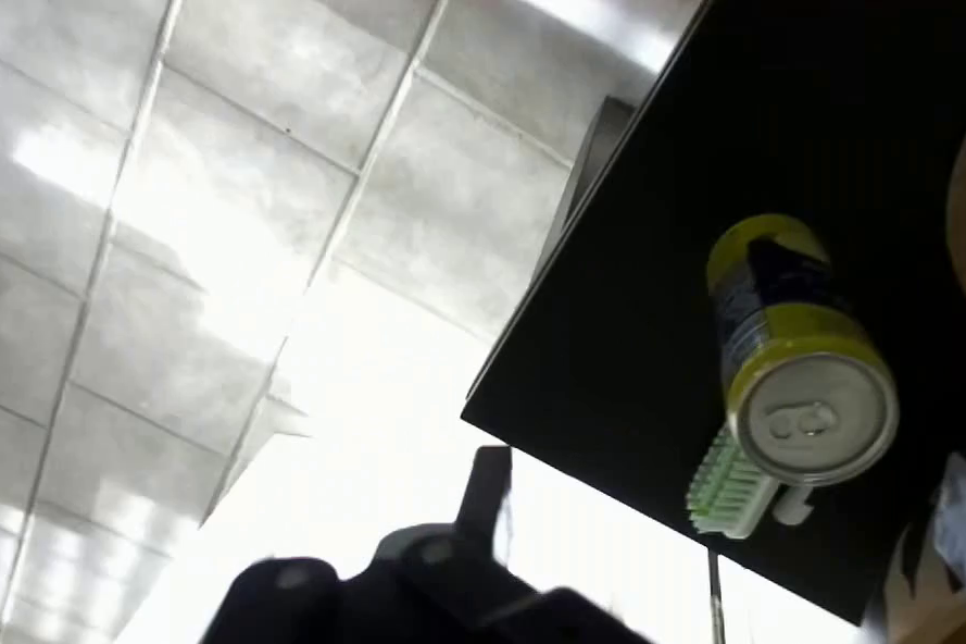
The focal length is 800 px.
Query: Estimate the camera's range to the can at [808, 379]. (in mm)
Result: 265mm or so.
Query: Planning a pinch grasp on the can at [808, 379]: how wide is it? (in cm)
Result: Around 5.1cm across.
